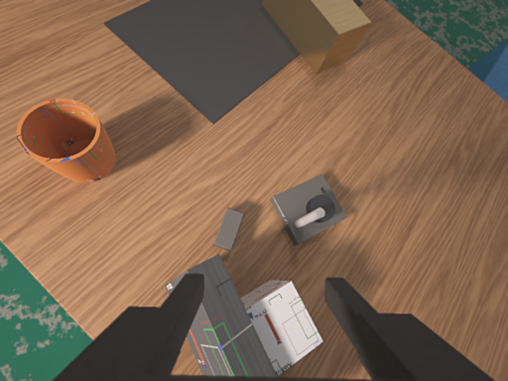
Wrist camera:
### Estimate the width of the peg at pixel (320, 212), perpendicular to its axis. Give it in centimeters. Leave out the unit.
1.0

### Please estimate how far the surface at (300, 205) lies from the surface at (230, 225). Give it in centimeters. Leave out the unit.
9.9

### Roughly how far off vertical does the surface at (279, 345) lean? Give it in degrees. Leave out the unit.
90

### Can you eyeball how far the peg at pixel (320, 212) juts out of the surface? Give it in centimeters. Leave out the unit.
6.4

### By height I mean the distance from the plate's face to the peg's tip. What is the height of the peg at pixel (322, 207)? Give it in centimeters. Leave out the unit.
1.4

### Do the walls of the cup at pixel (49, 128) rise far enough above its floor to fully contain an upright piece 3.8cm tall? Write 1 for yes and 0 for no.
1

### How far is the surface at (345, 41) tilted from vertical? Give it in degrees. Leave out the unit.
0

